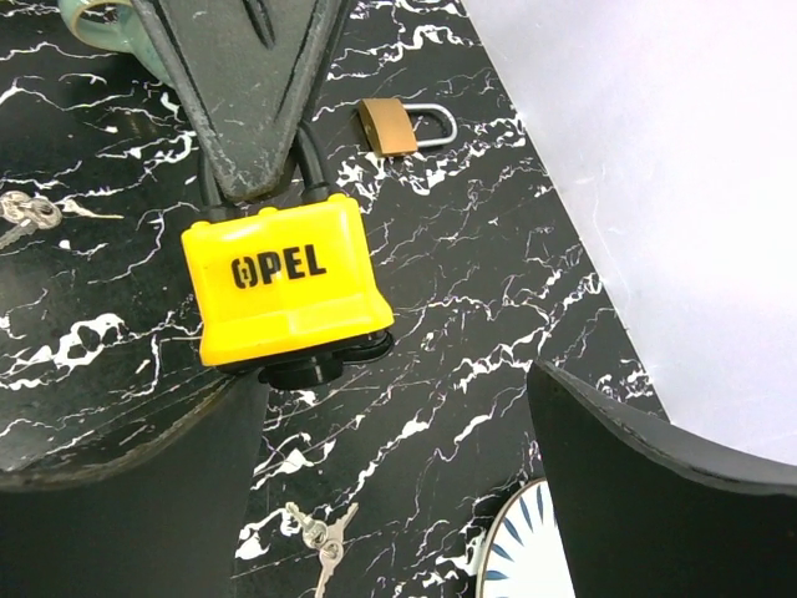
Question: Towing the key at pixel <330, 555> and the yellow padlock at pixel <289, 298> away from the lens together, is the key at pixel <330, 555> the trailing one?
Answer: no

Question: If this image loads line by line from the top down, which of the yellow padlock at pixel <289, 298> or the key at pixel <330, 555> appears on screen first?
Answer: the yellow padlock

